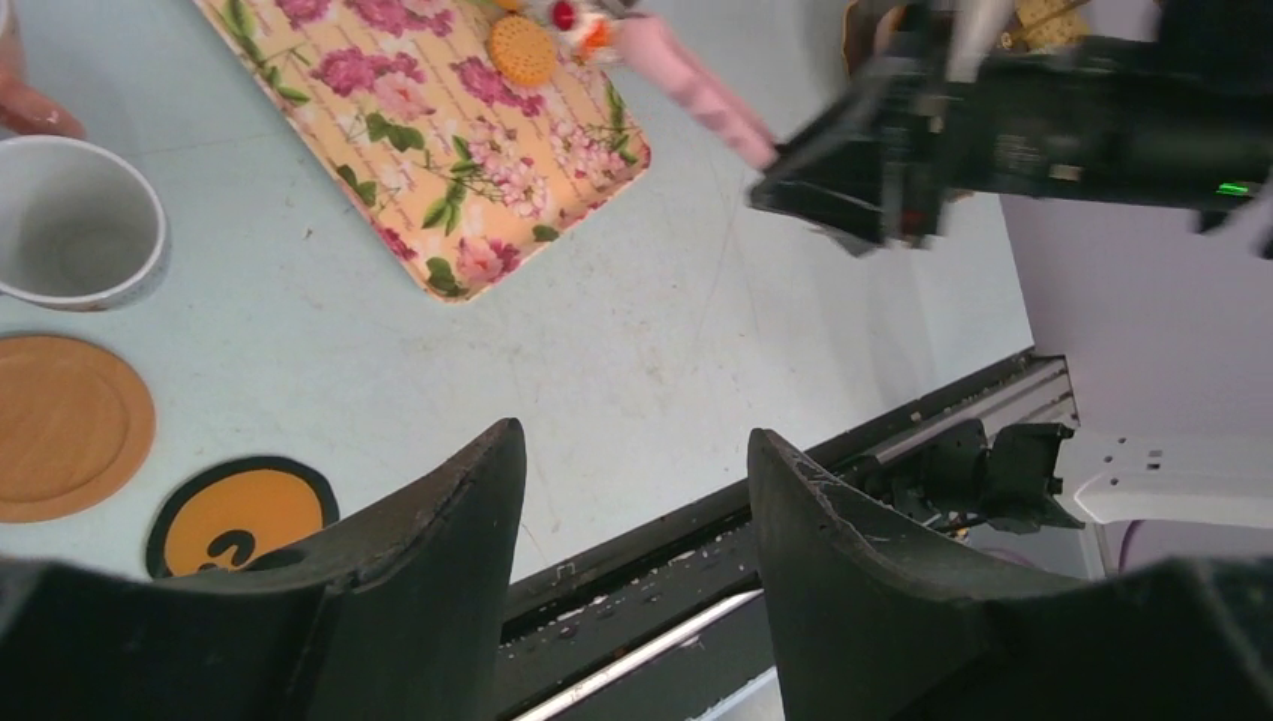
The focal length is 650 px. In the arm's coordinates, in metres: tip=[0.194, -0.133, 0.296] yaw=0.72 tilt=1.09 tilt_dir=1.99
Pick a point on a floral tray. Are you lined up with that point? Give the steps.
Floral tray: at (475, 164)
Spot straight below the gripper: (401, 443)
Offset right in the image ≈ 0.038 m
Offset up in the image ≈ 0.187 m
Image right, in the arm's axes = (cos(yaw), sin(yaw)) = (cos(0.72), sin(0.72)) = (0.752, 0.659)
Image up, in the arm's axes = (-sin(yaw), cos(yaw)) = (-0.659, 0.752)
Move = offset right × image right + offset up × image up = 0.038 × (0.752, 0.659) + 0.187 × (-0.659, 0.752) = (-0.095, 0.166) m
Goal = tip + move = (0.194, -0.133) + (-0.095, 0.166) = (0.099, 0.033) m
Distance to move = √((-0.095)² + 0.166²) = 0.191 m
Lined up (within 0.02 m)? 0.191 ≥ 0.02, so no
